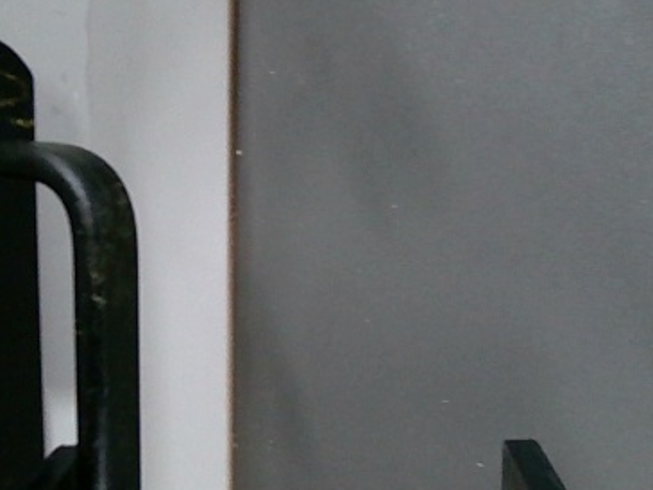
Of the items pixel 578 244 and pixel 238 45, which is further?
pixel 238 45

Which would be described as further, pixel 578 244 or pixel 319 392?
pixel 319 392

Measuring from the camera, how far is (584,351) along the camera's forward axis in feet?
0.873

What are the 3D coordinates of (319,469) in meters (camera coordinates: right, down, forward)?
(-0.003, 0.098, 0.306)

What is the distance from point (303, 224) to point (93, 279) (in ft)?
0.571

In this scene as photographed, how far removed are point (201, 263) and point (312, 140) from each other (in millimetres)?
68

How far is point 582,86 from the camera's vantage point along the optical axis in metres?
0.254

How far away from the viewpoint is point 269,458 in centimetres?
31.3

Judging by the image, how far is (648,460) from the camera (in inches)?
10.39

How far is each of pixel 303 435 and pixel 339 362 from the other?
0.125ft

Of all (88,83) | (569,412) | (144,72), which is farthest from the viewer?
(569,412)

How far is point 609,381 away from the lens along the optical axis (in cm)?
26.5

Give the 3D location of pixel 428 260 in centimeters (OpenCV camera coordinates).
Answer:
(4.1, 0.6, 28.0)

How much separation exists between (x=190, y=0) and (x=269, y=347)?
147 millimetres

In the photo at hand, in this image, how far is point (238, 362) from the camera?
0.312 m

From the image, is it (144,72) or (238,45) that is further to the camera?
(238,45)

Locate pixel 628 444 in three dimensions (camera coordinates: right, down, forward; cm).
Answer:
(11.7, 7.7, 26.5)

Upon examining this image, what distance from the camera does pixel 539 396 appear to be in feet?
0.897

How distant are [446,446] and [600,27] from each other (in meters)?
0.175

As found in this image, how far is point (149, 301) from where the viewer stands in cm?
24.0

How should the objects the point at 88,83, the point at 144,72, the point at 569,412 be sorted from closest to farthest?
the point at 88,83 < the point at 144,72 < the point at 569,412

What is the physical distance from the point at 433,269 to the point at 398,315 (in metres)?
0.025

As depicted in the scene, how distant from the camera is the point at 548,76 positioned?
0.257m
